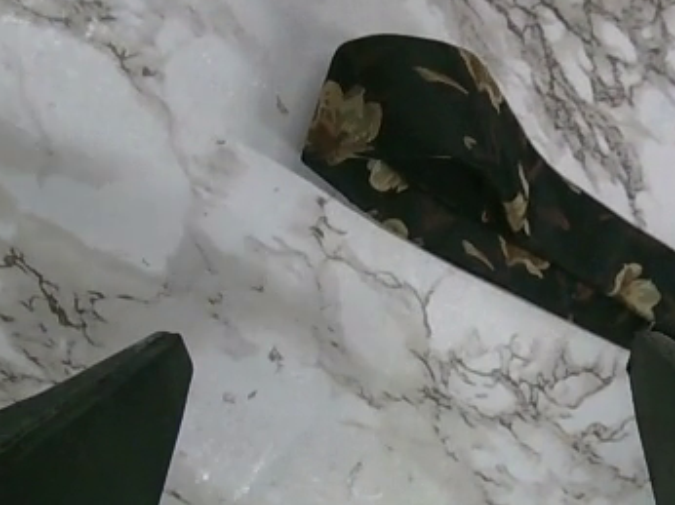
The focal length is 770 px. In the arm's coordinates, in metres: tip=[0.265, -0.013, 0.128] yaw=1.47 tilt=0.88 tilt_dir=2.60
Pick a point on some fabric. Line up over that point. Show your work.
Fabric: at (418, 137)
Where the gripper would land: (263, 278)
Gap right in the picture ≈ 0.033 m
Gap up in the picture ≈ 0.045 m
Picture right, in the arm's axes = (cos(yaw), sin(yaw)) = (cos(1.47), sin(1.47)) = (0.101, 0.995)
Picture up, in the arm's axes = (-sin(yaw), cos(yaw)) = (-0.995, 0.101)
Move = gap right × picture right + gap up × picture up = 0.033 × (0.101, 0.995) + 0.045 × (-0.995, 0.101) = (-0.041, 0.037) m
New position = tip + move = (0.265, -0.013) + (-0.041, 0.037) = (0.224, 0.024) m
Distance to move = √((-0.041)² + 0.037²) = 0.055 m
Lined up before moving (within 0.02 m)? 0.055 ≥ 0.02, so no
